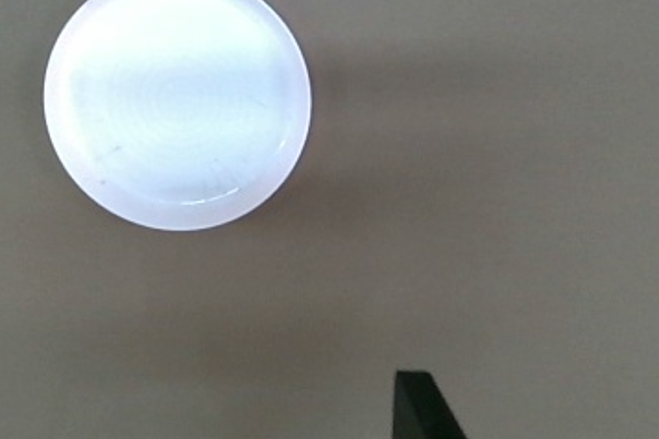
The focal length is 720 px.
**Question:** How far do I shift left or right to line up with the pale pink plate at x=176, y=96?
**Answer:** 3.0 cm to the left

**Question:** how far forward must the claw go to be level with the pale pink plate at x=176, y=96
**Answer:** 35.3 cm

